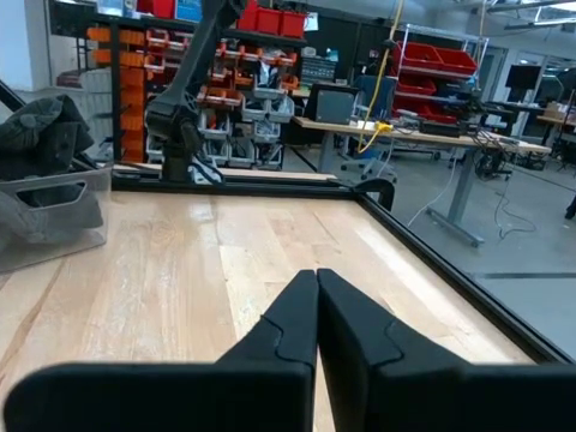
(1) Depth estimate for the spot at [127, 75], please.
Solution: 242 cm.
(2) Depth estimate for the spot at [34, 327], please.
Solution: 35 cm.
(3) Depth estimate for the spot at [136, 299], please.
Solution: 42 cm.
